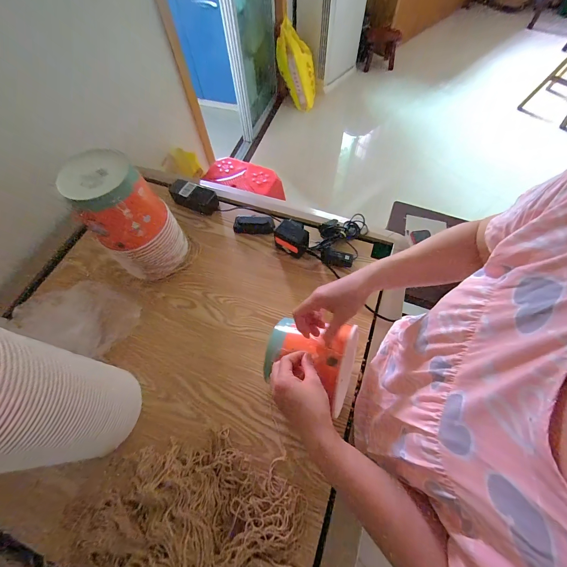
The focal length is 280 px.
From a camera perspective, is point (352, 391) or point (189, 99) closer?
point (352, 391)

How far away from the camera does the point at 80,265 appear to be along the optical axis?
0.72m

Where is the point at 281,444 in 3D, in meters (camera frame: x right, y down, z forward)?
(-0.004, 0.298, 0.511)

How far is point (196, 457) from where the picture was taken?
18.81 inches

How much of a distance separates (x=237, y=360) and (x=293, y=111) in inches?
91.97

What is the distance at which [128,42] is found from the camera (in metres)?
1.04

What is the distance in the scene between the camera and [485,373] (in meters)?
0.26

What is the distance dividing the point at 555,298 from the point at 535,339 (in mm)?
36

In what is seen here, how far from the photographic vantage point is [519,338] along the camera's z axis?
237mm

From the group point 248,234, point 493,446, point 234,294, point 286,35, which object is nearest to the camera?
point 493,446

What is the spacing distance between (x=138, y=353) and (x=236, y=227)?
1.256ft

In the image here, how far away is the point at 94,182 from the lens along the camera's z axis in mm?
497

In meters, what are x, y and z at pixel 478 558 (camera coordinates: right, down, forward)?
(0.159, 0.225, 0.225)

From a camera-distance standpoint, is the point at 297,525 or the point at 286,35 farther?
the point at 286,35

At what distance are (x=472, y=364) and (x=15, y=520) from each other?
2.418 feet

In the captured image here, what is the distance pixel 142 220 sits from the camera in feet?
1.78

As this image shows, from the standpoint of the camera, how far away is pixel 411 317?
0.56 m

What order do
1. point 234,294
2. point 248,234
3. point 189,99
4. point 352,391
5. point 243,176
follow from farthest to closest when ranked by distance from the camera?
point 189,99 > point 243,176 > point 248,234 > point 234,294 > point 352,391

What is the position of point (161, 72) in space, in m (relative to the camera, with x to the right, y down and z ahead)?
(-0.496, -0.864, 1.127)

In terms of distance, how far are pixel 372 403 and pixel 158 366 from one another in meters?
0.43

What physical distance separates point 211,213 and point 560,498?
0.77m

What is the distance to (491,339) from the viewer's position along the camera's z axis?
0.857 ft

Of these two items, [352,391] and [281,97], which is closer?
[352,391]
